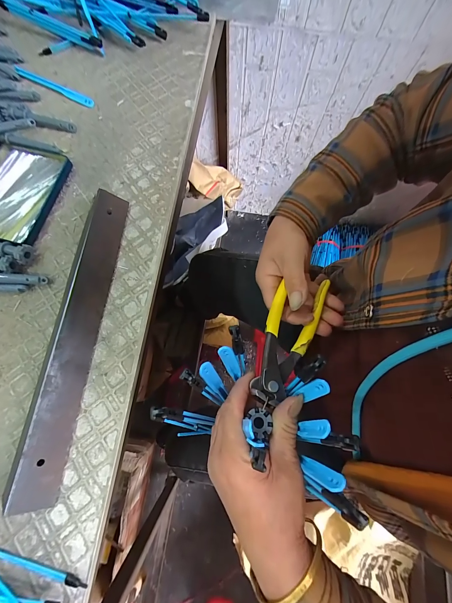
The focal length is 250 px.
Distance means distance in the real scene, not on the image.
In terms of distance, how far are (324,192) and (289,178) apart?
0.756 m

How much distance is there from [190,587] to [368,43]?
155.7cm

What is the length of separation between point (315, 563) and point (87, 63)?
25.14 inches

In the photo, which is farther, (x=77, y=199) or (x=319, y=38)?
(x=319, y=38)

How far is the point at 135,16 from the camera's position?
0.369 metres

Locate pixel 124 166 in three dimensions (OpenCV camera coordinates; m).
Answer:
(-0.133, -0.176, 0.325)

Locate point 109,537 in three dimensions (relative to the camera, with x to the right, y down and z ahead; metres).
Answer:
(-0.314, 0.637, 0.671)

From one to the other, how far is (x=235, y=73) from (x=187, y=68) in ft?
1.226

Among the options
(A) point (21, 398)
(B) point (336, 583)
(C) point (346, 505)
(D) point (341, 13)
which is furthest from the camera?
(D) point (341, 13)

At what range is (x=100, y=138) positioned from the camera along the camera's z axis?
13.28 inches

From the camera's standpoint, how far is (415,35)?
50.4 cm

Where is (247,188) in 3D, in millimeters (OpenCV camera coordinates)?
(88, -461, 1016)

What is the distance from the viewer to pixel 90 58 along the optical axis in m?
0.376

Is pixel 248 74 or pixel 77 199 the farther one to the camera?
pixel 248 74

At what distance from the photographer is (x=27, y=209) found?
1.013 feet

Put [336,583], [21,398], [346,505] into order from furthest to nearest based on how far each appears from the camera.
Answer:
1. [21,398]
2. [336,583]
3. [346,505]

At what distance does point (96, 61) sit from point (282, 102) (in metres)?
0.493

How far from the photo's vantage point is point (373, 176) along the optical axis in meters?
0.282

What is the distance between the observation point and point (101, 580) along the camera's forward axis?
2.128 ft

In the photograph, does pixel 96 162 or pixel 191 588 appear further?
pixel 191 588

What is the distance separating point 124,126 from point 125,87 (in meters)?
0.076

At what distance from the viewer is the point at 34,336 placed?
0.875ft

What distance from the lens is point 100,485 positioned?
0.229 meters
